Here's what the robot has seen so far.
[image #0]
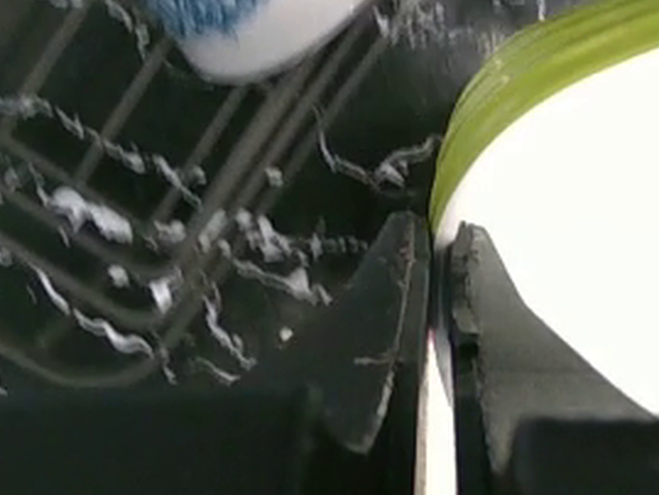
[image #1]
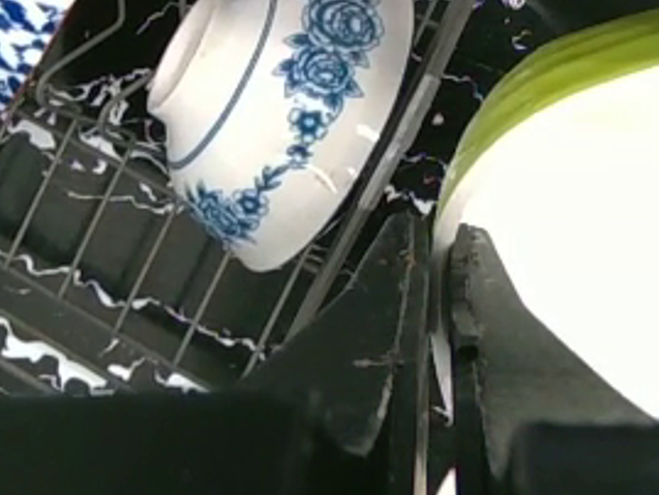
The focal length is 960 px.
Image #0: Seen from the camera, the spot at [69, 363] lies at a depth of 0.36 meters.
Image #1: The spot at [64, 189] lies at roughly 0.45 meters from the camera.
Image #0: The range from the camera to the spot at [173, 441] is 0.04 meters.
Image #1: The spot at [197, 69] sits 0.31 meters from the camera.
